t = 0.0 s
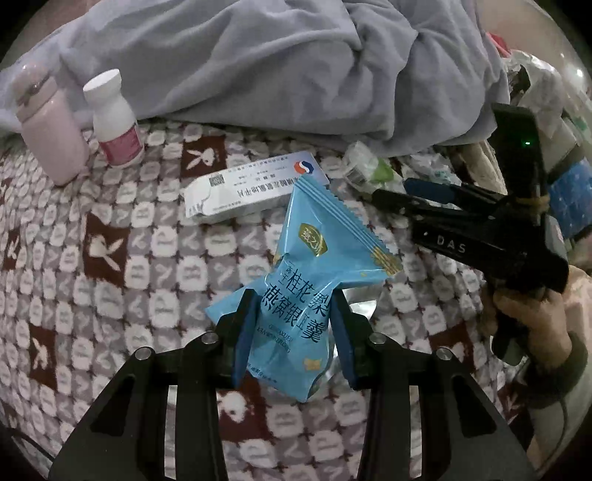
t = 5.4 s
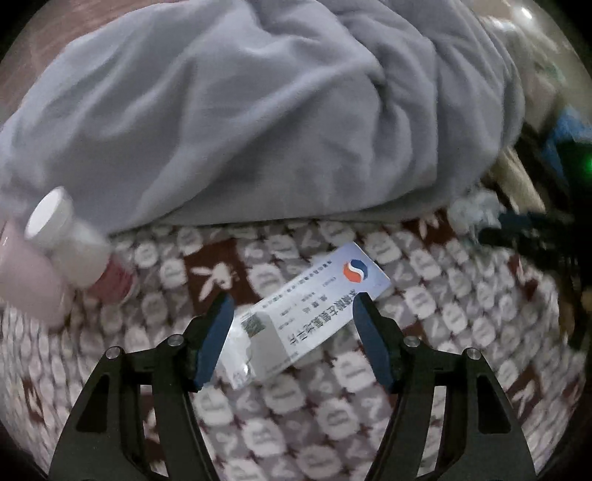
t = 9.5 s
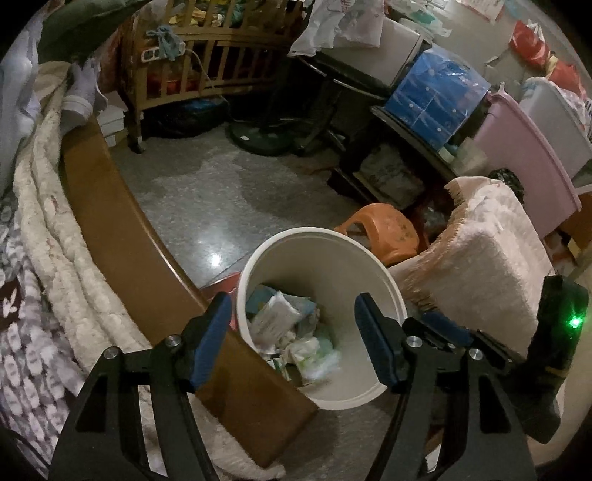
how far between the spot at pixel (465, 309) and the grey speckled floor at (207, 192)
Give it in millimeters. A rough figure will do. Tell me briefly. Straight line: 876 millimetres.
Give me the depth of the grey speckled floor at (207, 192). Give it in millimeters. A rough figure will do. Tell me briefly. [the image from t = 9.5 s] 794 millimetres or so.
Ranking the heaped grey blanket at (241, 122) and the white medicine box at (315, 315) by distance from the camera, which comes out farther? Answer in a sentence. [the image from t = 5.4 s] It would be the white medicine box.
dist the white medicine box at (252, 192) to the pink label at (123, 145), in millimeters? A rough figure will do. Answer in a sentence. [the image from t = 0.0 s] The distance is about 154 millimetres.
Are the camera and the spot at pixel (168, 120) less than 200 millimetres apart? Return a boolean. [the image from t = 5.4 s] True
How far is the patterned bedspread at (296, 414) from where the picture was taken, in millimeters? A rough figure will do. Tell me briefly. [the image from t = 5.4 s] 116 millimetres or so.
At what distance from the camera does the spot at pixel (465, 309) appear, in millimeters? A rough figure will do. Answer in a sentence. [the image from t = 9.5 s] I'd say 383 millimetres.
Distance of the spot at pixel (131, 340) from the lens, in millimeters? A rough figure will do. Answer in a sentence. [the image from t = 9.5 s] I'd estimate 106 millimetres.
